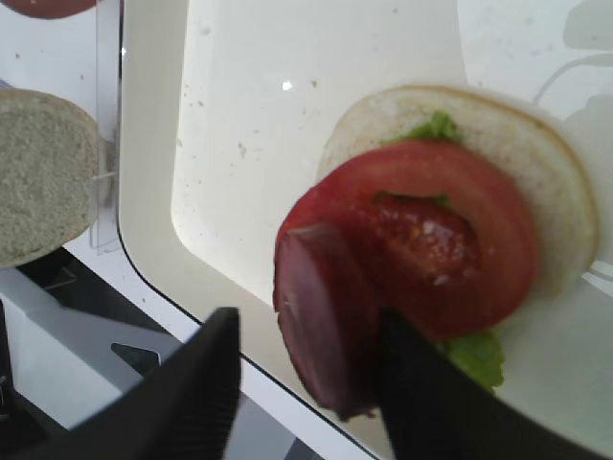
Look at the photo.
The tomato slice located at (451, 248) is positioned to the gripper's right.
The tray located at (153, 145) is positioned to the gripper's left.
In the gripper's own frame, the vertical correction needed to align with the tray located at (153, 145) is 26 millimeters up.
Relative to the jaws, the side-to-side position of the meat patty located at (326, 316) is 4 millimeters right.
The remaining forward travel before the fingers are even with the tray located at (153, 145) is 109 millimeters.
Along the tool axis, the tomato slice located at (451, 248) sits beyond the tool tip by 15 millimeters.
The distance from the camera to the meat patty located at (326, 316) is 110 millimeters.
